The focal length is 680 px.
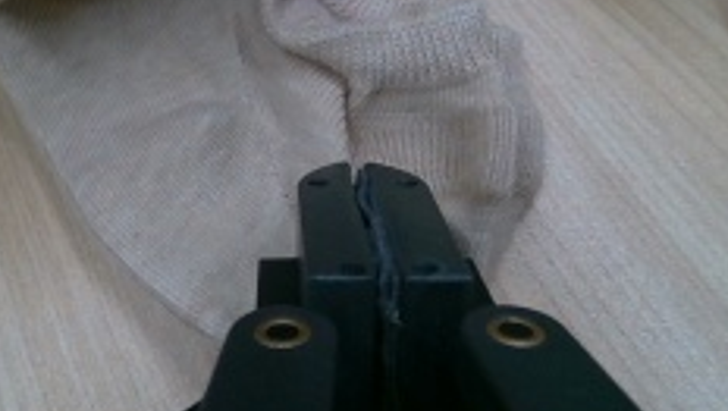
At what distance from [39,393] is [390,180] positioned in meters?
0.071

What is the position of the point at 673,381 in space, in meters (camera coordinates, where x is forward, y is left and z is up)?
(0.110, -0.047, -0.027)

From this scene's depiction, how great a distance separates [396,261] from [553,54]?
0.082 meters

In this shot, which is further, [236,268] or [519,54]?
[519,54]

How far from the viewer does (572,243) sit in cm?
11.9

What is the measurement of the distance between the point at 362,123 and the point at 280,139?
0.015m

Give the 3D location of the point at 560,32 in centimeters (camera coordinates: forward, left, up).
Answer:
(13.7, -3.8, 3.4)

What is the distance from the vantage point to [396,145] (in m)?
0.117

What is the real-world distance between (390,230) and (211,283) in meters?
0.044

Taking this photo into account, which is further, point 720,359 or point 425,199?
point 720,359

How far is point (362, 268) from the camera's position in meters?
0.069

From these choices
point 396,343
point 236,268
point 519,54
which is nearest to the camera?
point 396,343

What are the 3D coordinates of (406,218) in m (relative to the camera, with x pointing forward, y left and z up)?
(0.078, -0.005, -0.001)

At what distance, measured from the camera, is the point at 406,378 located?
68 mm

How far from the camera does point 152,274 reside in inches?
4.38

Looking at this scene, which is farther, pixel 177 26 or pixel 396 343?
pixel 177 26

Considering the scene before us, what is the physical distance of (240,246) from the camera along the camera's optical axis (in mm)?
111

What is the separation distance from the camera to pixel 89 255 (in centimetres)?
11.8

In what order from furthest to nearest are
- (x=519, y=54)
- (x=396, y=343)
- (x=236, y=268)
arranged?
(x=519, y=54) > (x=236, y=268) > (x=396, y=343)

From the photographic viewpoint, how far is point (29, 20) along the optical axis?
133 mm

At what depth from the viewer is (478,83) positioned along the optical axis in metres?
0.115

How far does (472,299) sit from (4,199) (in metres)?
0.098
